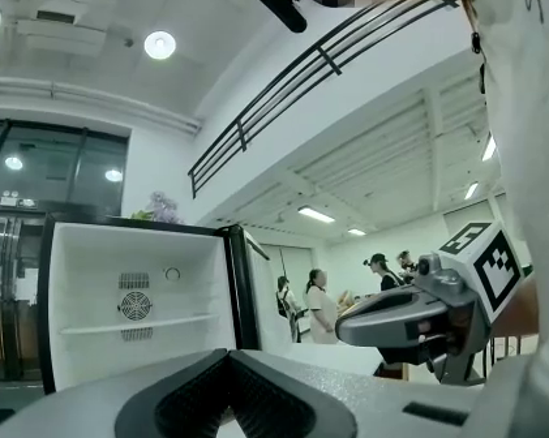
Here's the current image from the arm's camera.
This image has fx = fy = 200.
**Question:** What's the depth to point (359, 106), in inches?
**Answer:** 69.0 in

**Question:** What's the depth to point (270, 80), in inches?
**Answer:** 113.0 in

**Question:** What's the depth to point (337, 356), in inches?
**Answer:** 27.8 in

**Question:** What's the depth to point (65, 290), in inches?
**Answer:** 9.8 in

